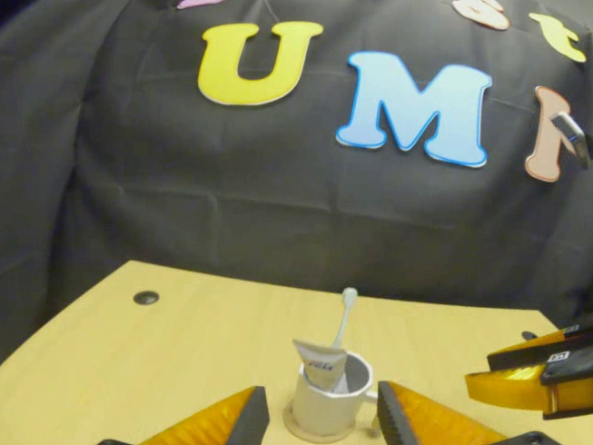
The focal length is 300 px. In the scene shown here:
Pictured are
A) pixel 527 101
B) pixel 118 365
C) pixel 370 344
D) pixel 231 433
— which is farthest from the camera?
pixel 527 101

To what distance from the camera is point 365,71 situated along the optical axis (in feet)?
2.356

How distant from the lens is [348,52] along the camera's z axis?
2.415 feet

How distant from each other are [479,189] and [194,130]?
884 millimetres

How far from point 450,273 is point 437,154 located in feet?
1.349

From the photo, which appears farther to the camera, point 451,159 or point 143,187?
point 143,187

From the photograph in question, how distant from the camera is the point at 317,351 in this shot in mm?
237

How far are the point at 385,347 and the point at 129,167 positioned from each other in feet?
3.176

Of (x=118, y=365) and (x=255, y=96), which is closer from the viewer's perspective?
(x=118, y=365)

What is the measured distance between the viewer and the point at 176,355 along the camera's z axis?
1.336 feet

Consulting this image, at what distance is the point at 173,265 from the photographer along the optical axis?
2.890ft

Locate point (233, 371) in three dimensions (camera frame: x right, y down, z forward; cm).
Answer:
(-10.6, 26.4, 39.2)

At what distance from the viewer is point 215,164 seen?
0.825 meters

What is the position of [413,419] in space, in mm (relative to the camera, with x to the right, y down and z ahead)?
(49, 95, 88)

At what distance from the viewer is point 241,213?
83.5 cm

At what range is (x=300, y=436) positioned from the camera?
0.273 m

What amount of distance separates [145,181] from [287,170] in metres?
0.474

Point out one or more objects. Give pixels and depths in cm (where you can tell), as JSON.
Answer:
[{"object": "toothpaste tube", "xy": [322, 367], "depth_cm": 24.0}, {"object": "toothbrush", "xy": [349, 302]}, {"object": "wooden desk", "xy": [177, 351], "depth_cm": 41.9}, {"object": "round coaster", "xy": [308, 436], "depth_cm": 27.3}]
